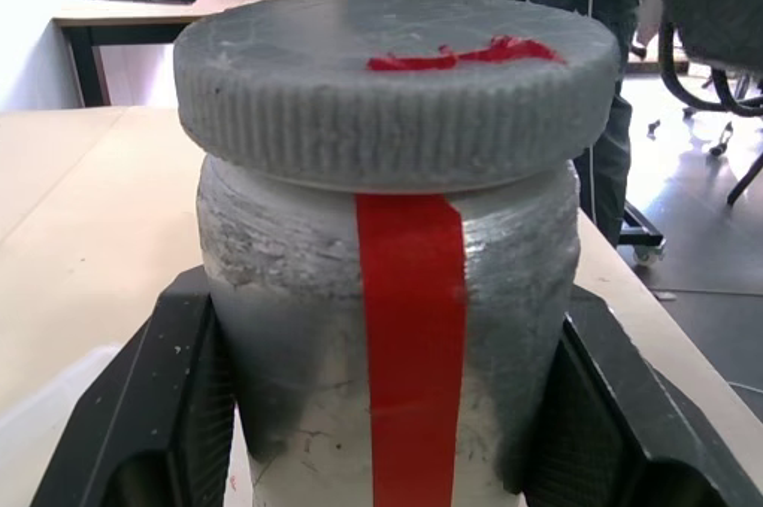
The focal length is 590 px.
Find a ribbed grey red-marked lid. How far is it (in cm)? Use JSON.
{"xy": [282, 99], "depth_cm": 5.3}
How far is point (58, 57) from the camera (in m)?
0.95
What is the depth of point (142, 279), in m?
0.31
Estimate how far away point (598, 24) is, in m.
0.07
